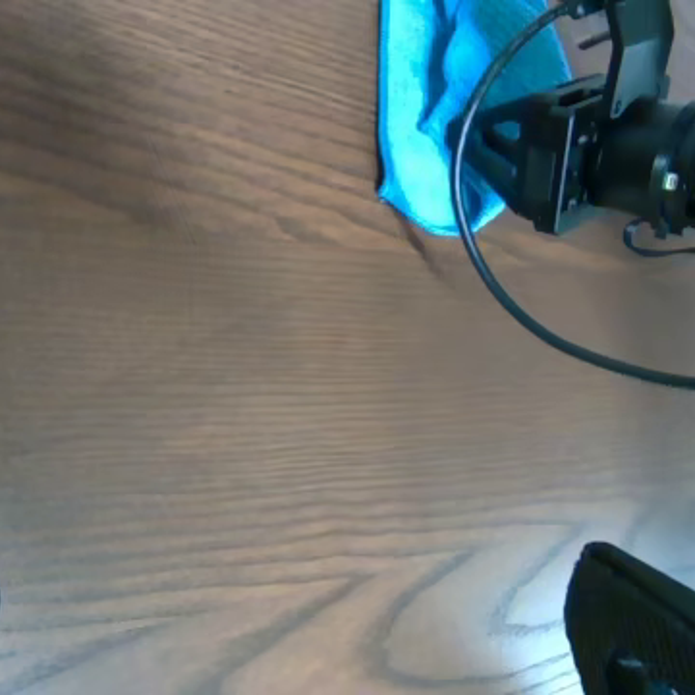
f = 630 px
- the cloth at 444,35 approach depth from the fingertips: 0.386 m
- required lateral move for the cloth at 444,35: right
